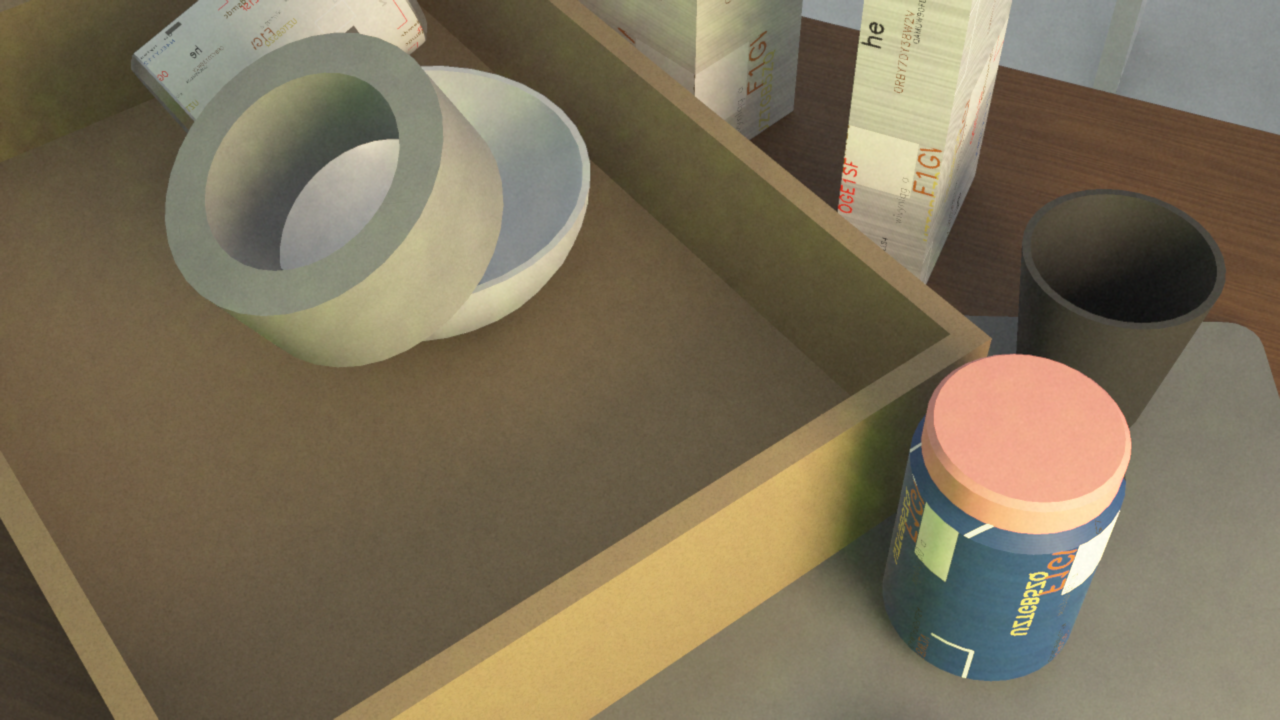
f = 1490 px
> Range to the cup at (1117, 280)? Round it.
58 cm.
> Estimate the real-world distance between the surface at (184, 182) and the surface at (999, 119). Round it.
38 cm.
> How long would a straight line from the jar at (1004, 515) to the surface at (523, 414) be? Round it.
21 cm.
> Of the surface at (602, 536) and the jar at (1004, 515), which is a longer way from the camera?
The surface at (602, 536).
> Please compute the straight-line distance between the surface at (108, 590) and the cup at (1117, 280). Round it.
40 cm.
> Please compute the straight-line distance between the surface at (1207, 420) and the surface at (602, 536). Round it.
24 cm.
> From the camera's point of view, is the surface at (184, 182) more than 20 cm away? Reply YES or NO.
YES.
